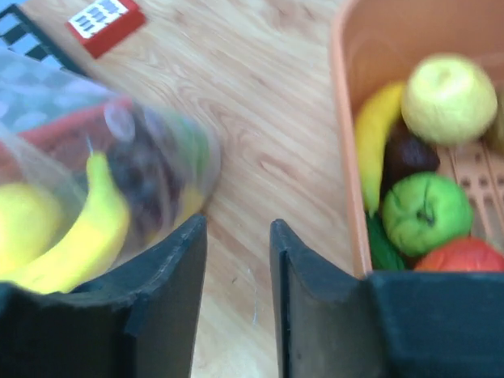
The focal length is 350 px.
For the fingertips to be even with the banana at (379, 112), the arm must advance 0.154 m.
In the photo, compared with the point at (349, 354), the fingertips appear higher.
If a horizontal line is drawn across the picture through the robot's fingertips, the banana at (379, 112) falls above it.
